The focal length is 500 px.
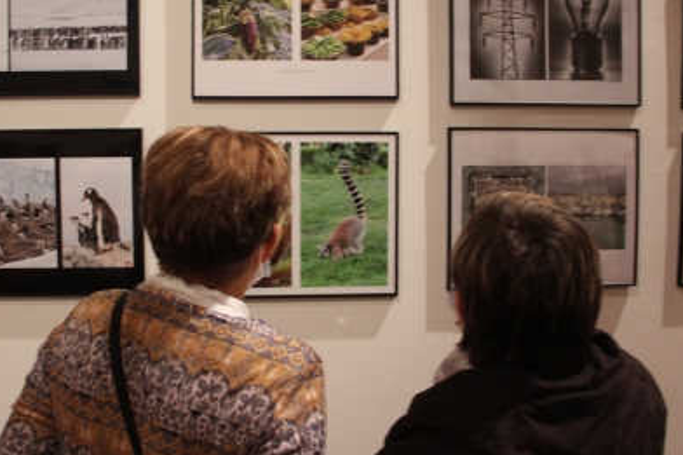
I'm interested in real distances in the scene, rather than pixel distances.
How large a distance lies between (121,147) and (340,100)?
0.56 meters

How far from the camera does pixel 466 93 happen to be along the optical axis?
1282 mm

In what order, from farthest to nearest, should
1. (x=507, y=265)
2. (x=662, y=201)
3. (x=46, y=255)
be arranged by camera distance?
(x=662, y=201) → (x=46, y=255) → (x=507, y=265)

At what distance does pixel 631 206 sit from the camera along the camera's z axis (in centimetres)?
139

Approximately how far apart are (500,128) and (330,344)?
0.71 metres

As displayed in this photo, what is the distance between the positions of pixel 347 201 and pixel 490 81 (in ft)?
1.57

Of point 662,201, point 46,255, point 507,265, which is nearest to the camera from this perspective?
point 507,265

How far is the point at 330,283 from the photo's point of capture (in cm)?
128

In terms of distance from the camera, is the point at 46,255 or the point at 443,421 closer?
the point at 443,421

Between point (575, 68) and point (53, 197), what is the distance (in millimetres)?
1379

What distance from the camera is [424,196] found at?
4.29ft

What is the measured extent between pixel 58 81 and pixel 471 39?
1045 mm

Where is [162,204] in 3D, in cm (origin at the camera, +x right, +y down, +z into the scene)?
(-23, -3, 61)

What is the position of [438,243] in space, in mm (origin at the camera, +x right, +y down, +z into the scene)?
(245, 37, 1323)

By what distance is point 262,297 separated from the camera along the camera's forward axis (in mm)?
1265

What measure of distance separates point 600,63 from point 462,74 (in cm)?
37

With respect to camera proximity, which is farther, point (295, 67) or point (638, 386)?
point (295, 67)

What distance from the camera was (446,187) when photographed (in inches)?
51.4

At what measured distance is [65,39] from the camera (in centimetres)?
114

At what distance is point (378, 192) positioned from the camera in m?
1.28

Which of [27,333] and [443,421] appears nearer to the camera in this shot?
[443,421]

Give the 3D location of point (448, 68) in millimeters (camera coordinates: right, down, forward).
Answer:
(272, -411, 1288)

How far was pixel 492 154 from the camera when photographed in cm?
131
